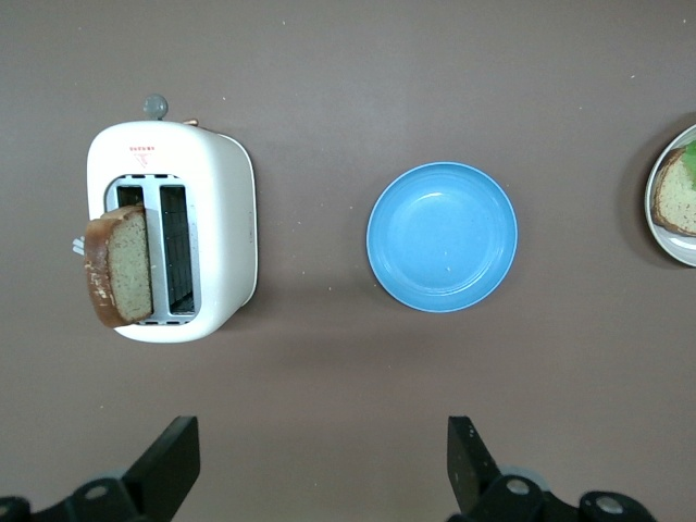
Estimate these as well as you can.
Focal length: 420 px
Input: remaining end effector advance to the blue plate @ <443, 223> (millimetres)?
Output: 410 mm
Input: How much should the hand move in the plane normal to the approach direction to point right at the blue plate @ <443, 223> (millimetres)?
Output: right: 132 mm, up: 83 mm
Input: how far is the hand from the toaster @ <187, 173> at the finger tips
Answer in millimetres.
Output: 316 mm
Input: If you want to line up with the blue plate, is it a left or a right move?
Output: right
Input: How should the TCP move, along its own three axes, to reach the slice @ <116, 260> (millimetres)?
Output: left: 194 mm, up: 49 mm, forward: 204 mm
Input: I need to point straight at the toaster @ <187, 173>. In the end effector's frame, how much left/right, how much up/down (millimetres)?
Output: left: 147 mm, up: 129 mm
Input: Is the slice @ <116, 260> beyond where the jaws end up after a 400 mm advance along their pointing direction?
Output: no
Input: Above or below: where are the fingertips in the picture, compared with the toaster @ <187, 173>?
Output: below
